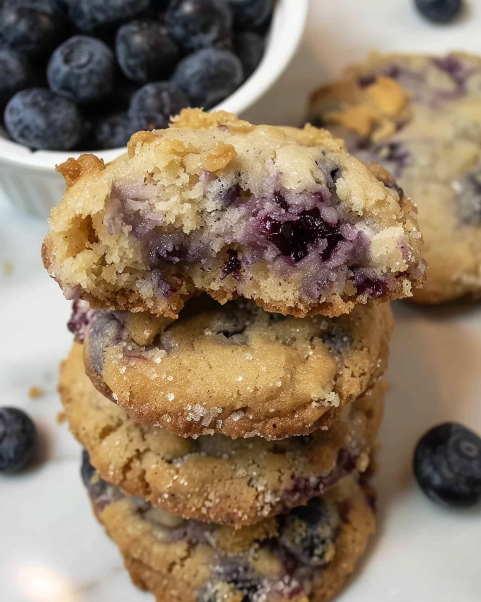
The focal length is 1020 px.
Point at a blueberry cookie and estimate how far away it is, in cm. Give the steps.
Pixel: (232, 223)
Edges: (51, 217), (415, 226)
Span in the image = sqrt((415 - 51)^2 + (226 - 217)^2) = 364 px
Physical span ≈ 6.7 cm
Distance from the camera = focal length * physical span / span in the image = 1020 * 6.7 / 364 = 18.8 cm
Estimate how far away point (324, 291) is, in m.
0.188
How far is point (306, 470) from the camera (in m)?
0.219
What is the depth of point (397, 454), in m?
0.254
